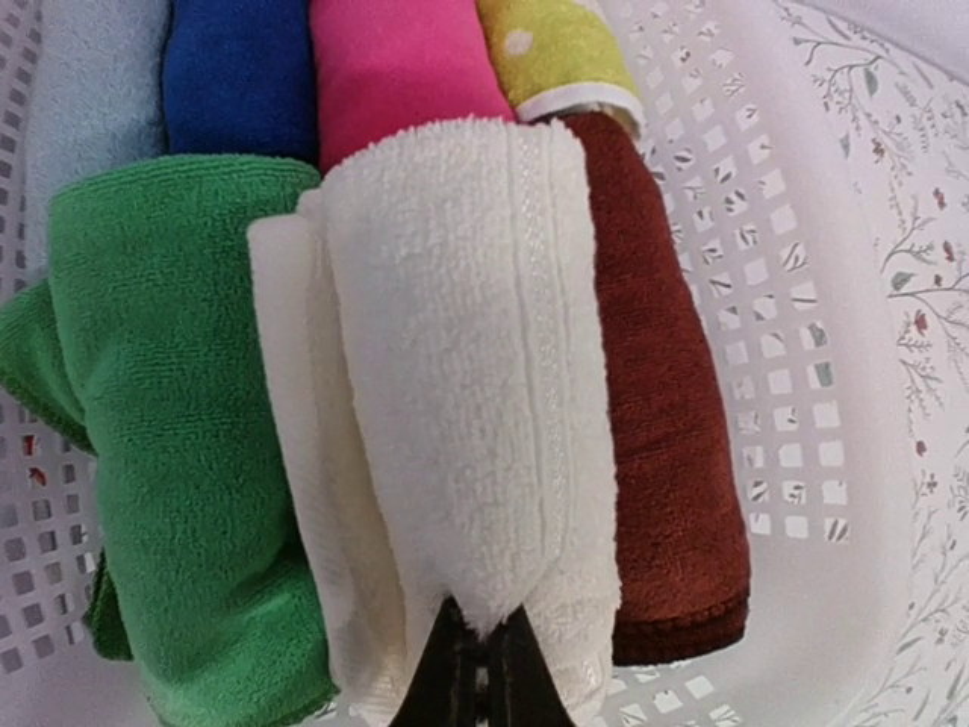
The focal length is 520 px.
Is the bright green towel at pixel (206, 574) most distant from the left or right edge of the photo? right
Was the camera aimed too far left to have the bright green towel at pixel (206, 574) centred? no
